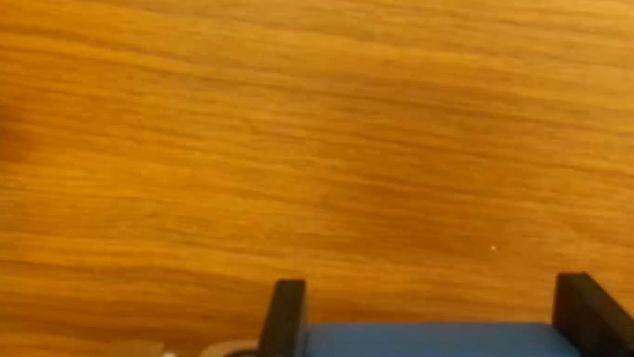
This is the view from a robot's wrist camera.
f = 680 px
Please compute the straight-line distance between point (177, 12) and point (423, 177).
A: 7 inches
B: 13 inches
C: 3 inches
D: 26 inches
C
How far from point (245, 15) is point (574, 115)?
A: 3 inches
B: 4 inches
B
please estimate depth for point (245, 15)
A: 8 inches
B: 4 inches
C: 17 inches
A
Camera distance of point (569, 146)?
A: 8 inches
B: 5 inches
A
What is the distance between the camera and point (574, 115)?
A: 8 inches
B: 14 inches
A
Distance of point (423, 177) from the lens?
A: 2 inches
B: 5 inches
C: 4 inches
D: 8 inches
D
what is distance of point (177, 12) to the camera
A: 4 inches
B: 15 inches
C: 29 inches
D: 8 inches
D
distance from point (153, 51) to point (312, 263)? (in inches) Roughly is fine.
3 inches
